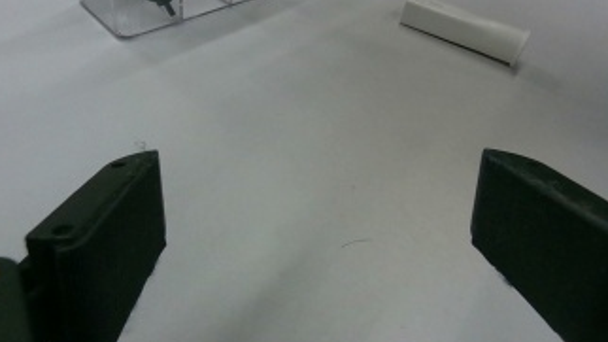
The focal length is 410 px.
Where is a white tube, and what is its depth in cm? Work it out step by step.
Position in the image: (465, 29)
Edges: (402, 9), (522, 49)
Span in pixels = sqrt((522 - 402)**2 + (49 - 9)**2) = 126 px
Actual span ~ 8.9 cm
Distance = focal length * actual span / span in pixels = 410 * 8.9 / 126 = 29.0 cm
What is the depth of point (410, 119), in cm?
24.1
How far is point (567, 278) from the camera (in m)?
0.07
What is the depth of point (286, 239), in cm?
17.4
